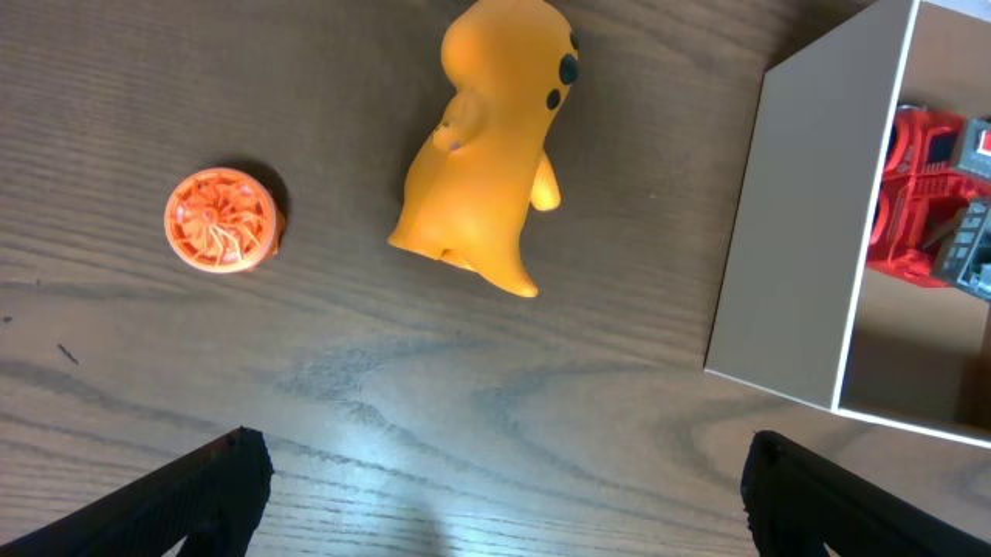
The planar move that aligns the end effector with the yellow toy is 0.008 metres left and 0.016 metres up.
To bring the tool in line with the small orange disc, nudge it left.
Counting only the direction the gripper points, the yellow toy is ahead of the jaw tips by 0.145 metres.
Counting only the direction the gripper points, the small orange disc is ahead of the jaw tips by 0.160 metres.
